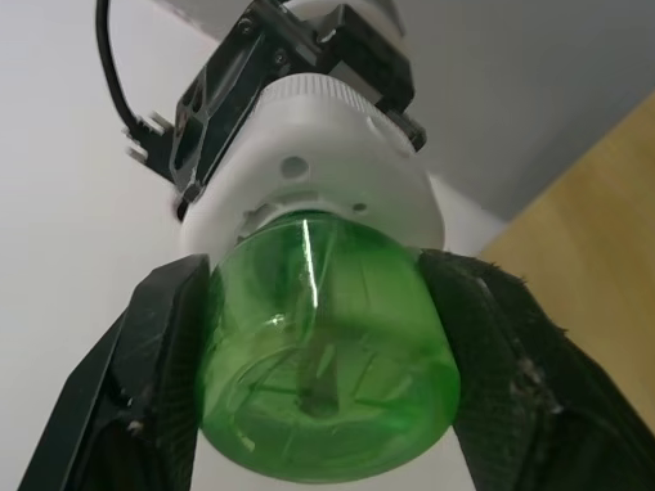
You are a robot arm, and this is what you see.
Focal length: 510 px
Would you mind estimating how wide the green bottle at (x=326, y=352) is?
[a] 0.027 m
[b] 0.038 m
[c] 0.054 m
[b]
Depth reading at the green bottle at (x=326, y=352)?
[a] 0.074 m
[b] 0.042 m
[a]
